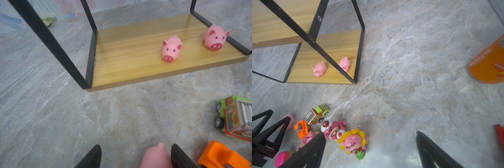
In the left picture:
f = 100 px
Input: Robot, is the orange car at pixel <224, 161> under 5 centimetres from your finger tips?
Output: no
